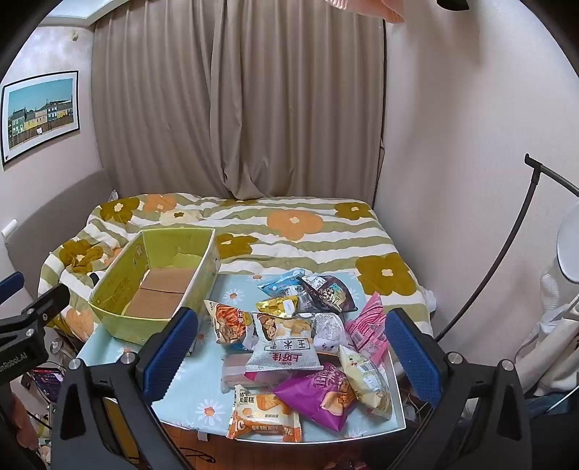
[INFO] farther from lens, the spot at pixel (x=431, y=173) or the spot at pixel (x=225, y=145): spot at pixel (x=225, y=145)
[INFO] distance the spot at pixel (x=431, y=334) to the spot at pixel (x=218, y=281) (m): 0.71
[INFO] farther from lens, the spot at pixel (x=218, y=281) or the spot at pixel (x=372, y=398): spot at pixel (x=218, y=281)
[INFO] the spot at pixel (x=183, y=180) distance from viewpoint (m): 1.44
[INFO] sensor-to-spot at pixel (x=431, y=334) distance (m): 0.61
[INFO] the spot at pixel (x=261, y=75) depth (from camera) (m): 1.04
